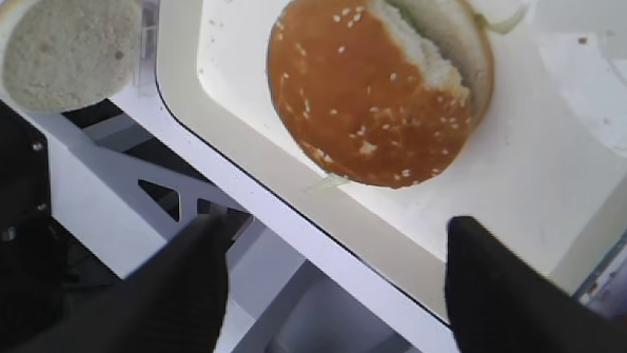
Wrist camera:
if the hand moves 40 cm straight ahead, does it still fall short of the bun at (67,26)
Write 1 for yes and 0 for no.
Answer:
0
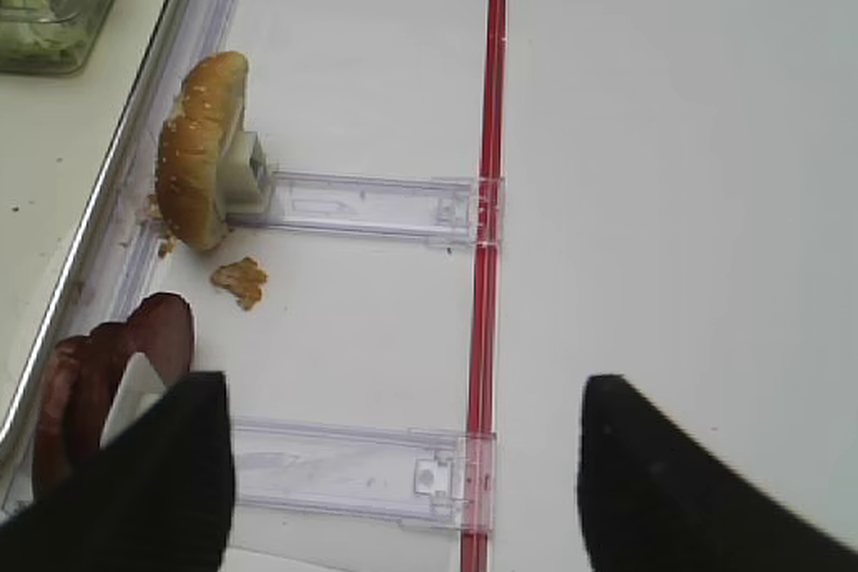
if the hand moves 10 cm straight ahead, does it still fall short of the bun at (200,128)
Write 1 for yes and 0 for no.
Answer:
1
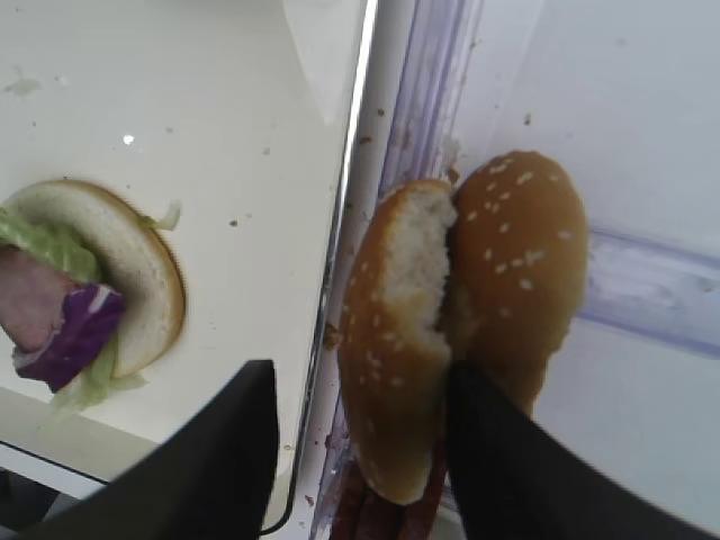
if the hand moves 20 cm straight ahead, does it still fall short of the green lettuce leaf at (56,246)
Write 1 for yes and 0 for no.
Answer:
0
